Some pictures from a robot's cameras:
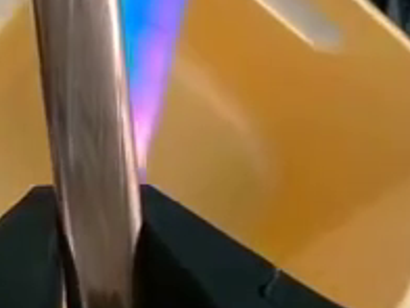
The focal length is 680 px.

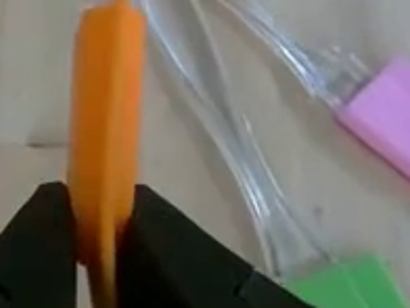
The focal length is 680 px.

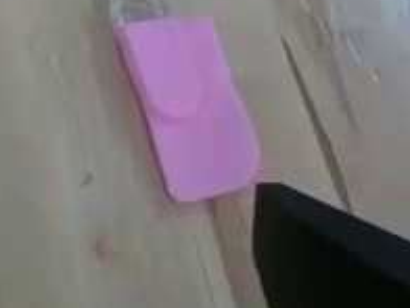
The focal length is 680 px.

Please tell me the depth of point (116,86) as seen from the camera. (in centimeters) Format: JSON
{"result_cm": 21.6}
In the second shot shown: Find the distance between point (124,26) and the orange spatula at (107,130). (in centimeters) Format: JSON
{"result_cm": 1.5}
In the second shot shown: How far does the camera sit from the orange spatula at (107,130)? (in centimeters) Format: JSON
{"result_cm": 9.2}
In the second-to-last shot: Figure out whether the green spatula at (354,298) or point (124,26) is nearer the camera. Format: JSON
{"result": "point (124,26)"}
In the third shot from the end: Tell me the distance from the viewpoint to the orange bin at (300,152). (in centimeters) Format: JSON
{"result_cm": 27.6}
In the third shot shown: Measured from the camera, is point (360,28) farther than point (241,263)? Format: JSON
{"result": true}
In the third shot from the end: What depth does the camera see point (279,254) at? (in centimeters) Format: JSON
{"result_cm": 27.0}
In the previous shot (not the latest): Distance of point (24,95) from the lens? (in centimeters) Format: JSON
{"result_cm": 20.3}
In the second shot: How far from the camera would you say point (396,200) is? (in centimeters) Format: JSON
{"result_cm": 22.5}
